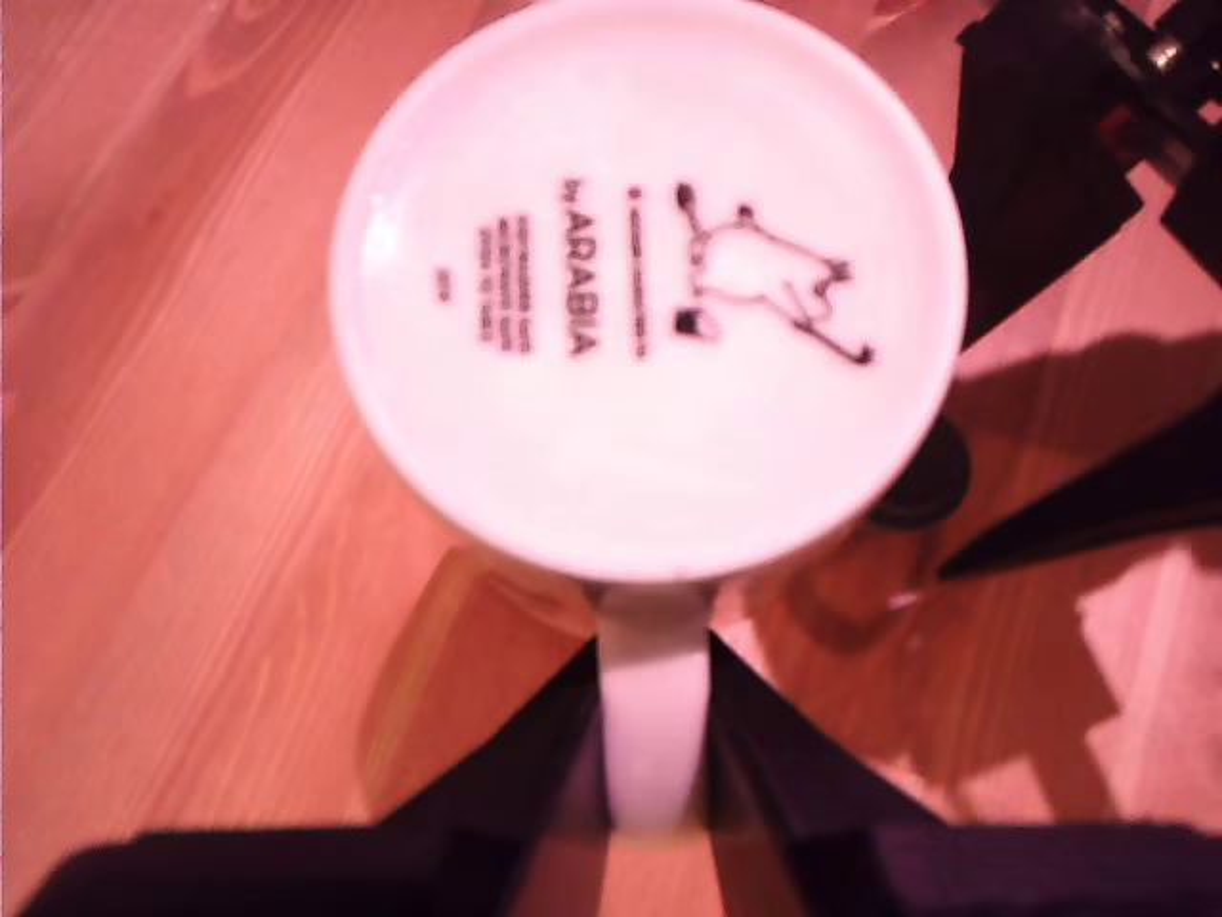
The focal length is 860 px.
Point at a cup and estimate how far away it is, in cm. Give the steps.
Position in the image: (652, 285)
Edges: (442, 513), (952, 197)
Span in pixels = √((952 − 442)² + (513 − 197)²) = 600 px
Actual span ≈ 6.7 cm
Depth = focal length × actual span ÷ span in pixels = 860 × 6.7 ÷ 600 = 9.6 cm
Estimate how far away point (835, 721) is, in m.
0.25
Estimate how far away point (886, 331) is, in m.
0.10
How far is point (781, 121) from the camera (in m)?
0.10
